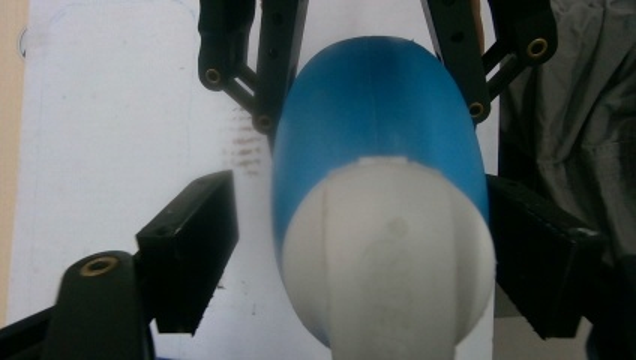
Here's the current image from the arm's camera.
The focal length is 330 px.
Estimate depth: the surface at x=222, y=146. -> The surface at x=222, y=146 sits about 331 millimeters away.
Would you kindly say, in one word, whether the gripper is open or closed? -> Open
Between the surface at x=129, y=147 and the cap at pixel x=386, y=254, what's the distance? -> 370 millimeters or so.
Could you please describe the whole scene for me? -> A rounded object with a blue body and a whitish end sits among the black fingers of a gripper. Beneath it is a white surface with some brownish marks, and there is a strip of tan surface along the left edge. Dark, wrinkled fabric-like material is visible on the right.
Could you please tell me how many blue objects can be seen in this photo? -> There is one blue object in view.
